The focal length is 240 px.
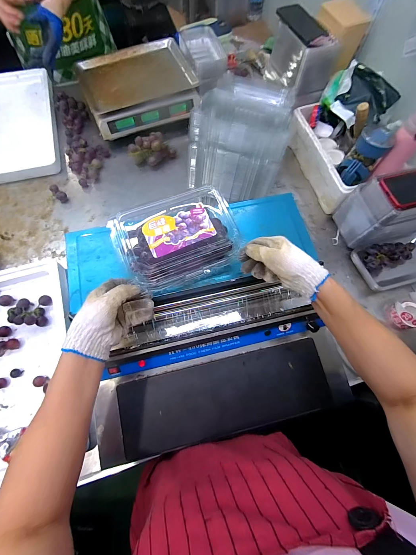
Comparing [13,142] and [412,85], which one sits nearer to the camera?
[412,85]

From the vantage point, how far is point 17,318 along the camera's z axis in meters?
0.542

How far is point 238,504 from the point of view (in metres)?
0.240

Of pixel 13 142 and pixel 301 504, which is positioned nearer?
pixel 301 504

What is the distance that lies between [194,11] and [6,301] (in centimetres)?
149.9

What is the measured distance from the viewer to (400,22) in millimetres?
640

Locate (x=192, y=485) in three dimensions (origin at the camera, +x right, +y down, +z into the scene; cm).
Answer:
(-1.8, 23.9, 27.7)

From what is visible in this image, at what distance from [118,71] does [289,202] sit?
69.1 cm

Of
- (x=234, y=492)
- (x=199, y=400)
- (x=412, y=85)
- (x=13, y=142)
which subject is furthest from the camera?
(x=13, y=142)

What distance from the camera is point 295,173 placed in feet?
2.820

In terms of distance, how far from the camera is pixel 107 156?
77.2 centimetres

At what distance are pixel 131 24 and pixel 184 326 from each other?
1.853 metres

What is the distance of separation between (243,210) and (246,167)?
112mm

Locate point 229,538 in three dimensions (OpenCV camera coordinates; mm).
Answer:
(18, 220, 203)

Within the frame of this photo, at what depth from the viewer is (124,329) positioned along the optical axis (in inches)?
14.28

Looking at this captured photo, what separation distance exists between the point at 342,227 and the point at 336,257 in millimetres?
89

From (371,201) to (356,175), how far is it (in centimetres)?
13.9

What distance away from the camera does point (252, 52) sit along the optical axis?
0.978 metres

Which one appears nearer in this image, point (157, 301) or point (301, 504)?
point (301, 504)

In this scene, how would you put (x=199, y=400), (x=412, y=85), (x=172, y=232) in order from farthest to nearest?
(x=412, y=85) → (x=199, y=400) → (x=172, y=232)

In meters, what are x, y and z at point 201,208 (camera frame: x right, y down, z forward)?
(-0.011, -0.112, 0.397)

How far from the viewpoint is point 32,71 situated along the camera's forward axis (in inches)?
34.93

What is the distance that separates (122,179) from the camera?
0.759 metres
